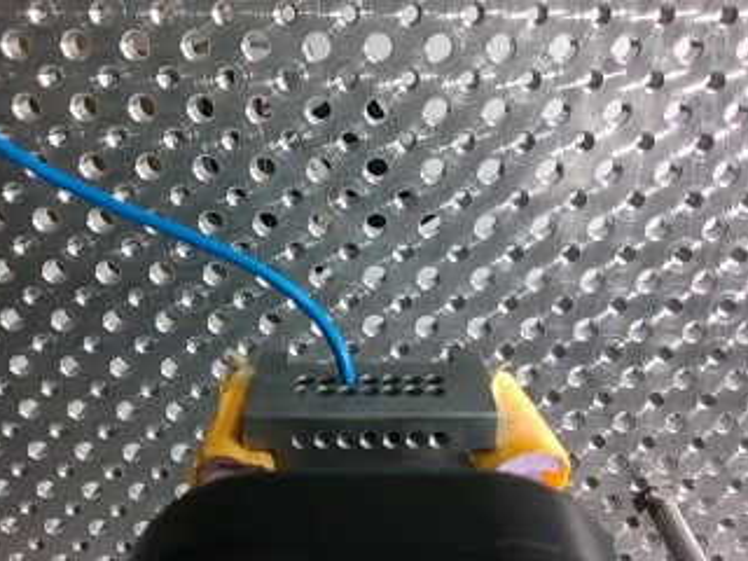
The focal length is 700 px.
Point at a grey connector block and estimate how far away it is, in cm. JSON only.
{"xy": [405, 421], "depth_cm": 11.5}
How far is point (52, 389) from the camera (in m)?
0.289
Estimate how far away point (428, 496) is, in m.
0.085
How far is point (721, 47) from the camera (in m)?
0.228
